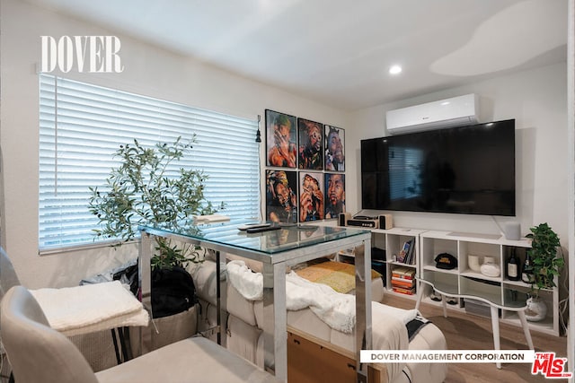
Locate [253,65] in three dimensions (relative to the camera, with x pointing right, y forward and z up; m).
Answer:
(-0.32, 2.64, 1.22)

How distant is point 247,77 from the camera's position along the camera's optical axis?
293 centimetres

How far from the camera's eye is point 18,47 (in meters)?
1.69

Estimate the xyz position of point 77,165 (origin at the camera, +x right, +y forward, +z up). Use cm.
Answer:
(-145, 190, 18)

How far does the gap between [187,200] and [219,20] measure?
129cm

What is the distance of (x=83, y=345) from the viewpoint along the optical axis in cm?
151

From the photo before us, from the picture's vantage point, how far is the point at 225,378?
837 millimetres

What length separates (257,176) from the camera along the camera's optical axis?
10.1 feet

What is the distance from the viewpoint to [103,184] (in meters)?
2.00

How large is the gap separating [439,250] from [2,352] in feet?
12.6

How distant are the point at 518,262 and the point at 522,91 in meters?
1.78

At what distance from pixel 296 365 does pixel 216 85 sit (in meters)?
2.45

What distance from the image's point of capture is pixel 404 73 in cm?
288

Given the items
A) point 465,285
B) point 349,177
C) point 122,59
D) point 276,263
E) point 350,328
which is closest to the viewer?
point 276,263

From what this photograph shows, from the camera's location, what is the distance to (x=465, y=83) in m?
3.21

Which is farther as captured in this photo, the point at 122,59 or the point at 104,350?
the point at 122,59

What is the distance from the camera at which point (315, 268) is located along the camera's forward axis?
269cm

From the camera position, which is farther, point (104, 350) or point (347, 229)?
point (104, 350)

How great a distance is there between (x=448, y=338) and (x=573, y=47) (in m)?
2.66

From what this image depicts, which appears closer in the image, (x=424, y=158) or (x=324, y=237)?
(x=324, y=237)

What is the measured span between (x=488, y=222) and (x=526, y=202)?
0.42 meters

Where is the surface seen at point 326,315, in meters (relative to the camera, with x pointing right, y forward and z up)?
(0.18, 1.25, -0.56)

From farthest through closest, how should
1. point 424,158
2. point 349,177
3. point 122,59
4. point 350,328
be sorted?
point 349,177 > point 424,158 > point 122,59 > point 350,328
